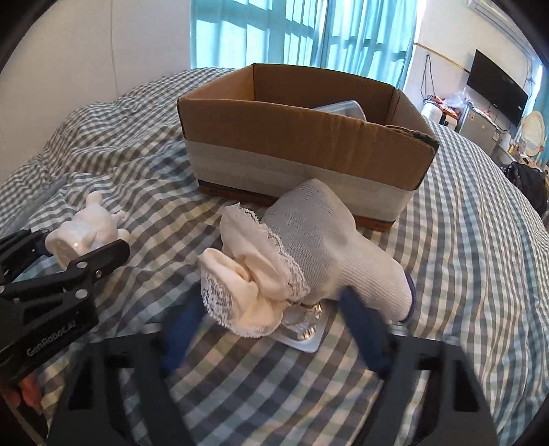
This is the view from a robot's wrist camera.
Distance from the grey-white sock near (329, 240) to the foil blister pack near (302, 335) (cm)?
6.5 centimetres
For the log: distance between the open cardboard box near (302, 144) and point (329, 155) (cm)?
2.2 centimetres
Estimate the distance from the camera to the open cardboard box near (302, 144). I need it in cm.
14.4 centimetres
